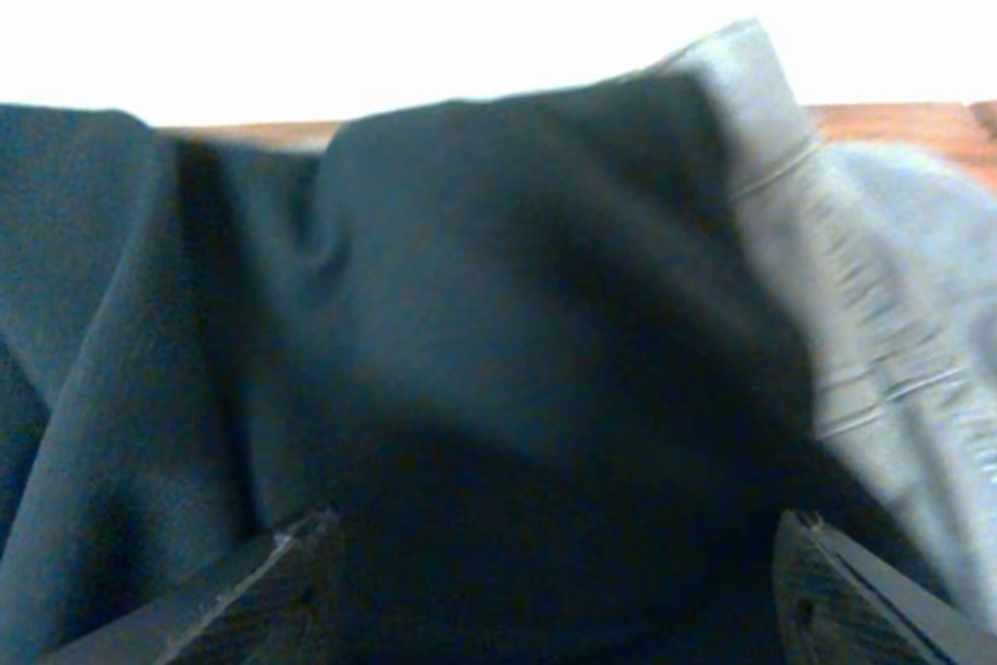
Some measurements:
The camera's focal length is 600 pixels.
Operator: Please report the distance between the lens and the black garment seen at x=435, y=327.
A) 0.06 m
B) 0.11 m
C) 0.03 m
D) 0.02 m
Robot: B
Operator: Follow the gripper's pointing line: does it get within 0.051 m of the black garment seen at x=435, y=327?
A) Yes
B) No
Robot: A
